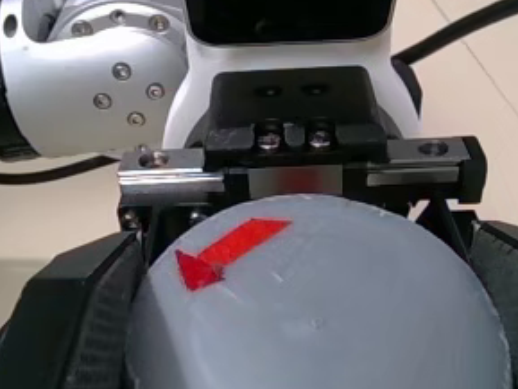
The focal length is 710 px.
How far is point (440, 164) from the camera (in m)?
0.154
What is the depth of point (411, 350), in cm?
8.2
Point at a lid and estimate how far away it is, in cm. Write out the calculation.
Location: (319, 366)
Opposite edges: (131, 378), (509, 378)
Apparent span = 509 − 131 = 378 px
Real span ≈ 4.4 cm
Depth = focal length × real span / apparent span = 710 × 4.4 / 378 = 8.3 cm
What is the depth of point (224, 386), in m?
0.078
